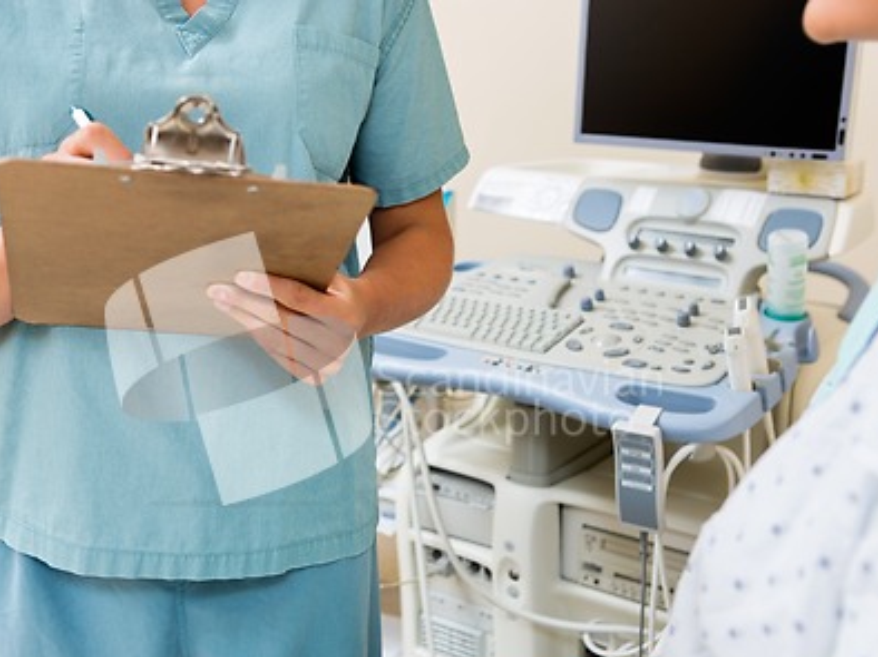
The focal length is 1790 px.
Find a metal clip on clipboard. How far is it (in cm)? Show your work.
Location: (192, 141)
Endpoints: (145, 136), (244, 148)
Size in pixels = √((244 - 145)² + (148 - 136)²) = 100 px
True size ≈ 7.7 cm
Distance from the camera = focal length · true size / size in pixels = 1790 · 7.7 / 100 = 137.8 cm
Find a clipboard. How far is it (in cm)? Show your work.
Location: (163, 230)
Endpoints: (7, 243), (373, 203)
Size in pixels = √((373 - 7)² + (243 - 203)²) = 368 px
True size ≈ 29.8 cm
Distance from the camera = focal length · true size / size in pixels = 1790 · 29.8 / 368 = 145.0 cm
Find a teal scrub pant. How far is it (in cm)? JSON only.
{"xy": [174, 653], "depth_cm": 175.3}
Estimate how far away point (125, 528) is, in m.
1.684
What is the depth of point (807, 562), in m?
1.262
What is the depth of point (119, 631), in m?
1.723
